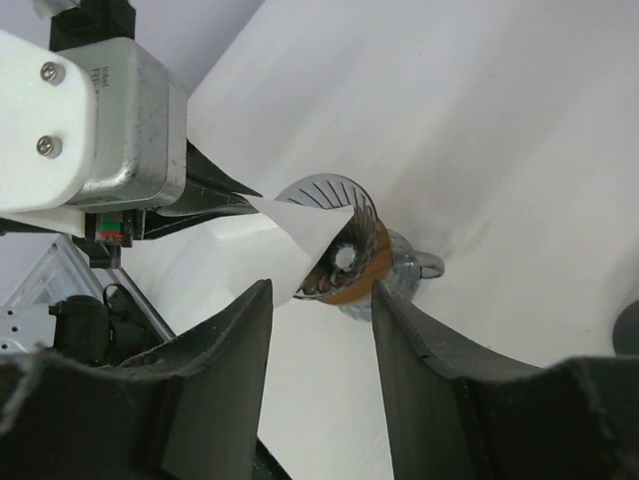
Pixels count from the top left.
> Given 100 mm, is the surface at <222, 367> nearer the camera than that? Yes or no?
yes
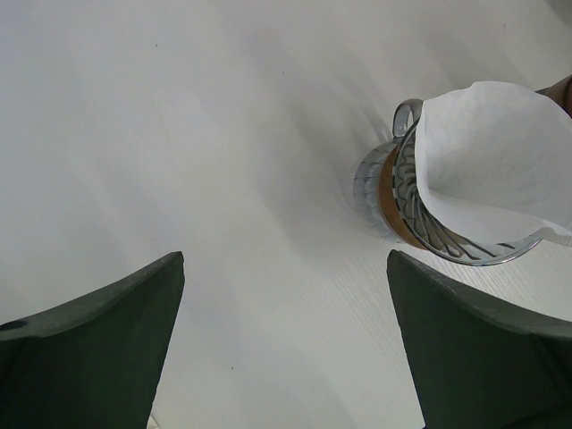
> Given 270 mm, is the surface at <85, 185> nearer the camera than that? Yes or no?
no
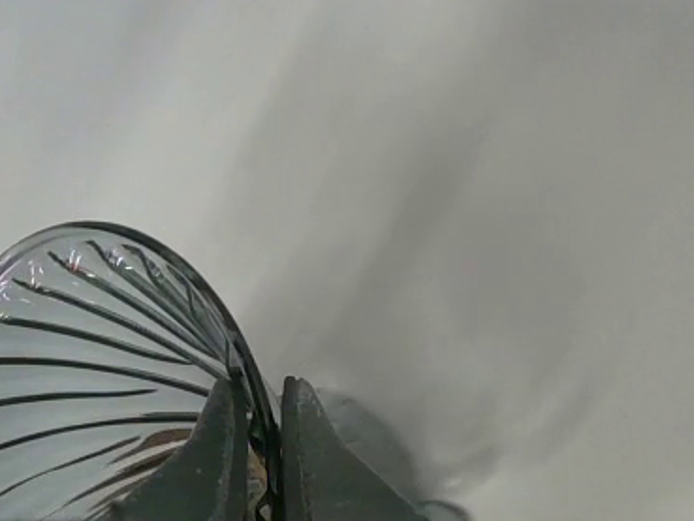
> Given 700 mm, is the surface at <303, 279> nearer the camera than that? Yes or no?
yes
